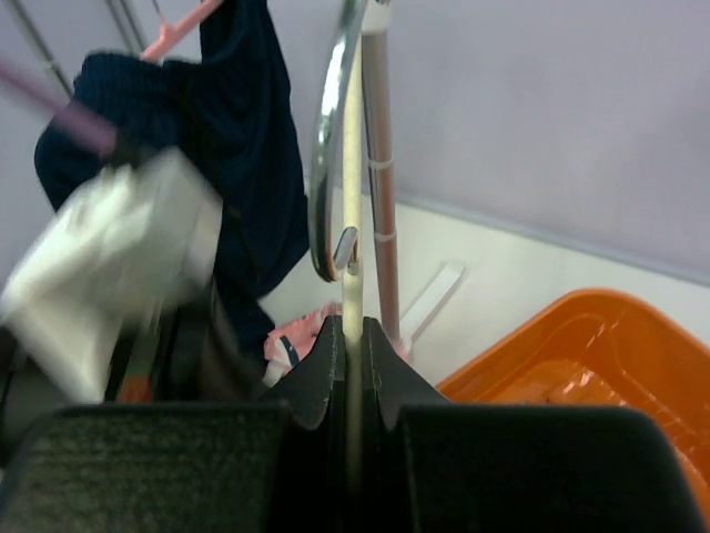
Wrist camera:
distance from camera to the spot at (682, 412): 48.4 cm.
distance camera to the spot at (267, 483): 3.2 cm.
the spot at (528, 213) depth from viewpoint: 74.2 cm.
the spot at (47, 315) range from camera: 13.0 cm.
farther item, the spot at (3, 273) vs the spot at (510, 393): The spot at (3, 273).
